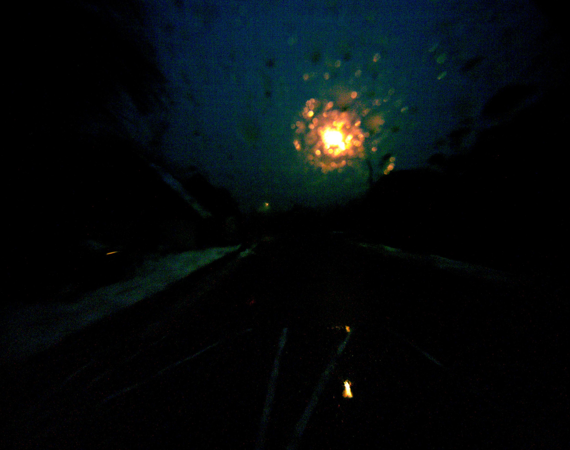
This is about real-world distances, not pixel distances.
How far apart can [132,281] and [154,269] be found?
8.37 ft

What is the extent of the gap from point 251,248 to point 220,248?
3.29m

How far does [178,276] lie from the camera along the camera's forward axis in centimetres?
615

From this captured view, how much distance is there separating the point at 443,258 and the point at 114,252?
11360 mm

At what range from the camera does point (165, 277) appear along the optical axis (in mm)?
6070

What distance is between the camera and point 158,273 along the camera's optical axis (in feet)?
21.8

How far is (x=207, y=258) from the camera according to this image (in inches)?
386

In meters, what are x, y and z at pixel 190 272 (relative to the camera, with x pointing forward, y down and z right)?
(6.77, 1.53, -3.24)

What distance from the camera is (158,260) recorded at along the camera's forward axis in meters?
10.7

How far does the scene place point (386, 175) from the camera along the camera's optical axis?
3661 cm

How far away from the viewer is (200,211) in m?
15.9

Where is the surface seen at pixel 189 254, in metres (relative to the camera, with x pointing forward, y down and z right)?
(12.86, 1.74, -6.18)

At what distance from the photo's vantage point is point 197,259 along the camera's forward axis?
9.78 meters

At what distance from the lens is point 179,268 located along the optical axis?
7.43 meters

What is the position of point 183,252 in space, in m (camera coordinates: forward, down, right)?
(14.37, 1.81, -7.33)
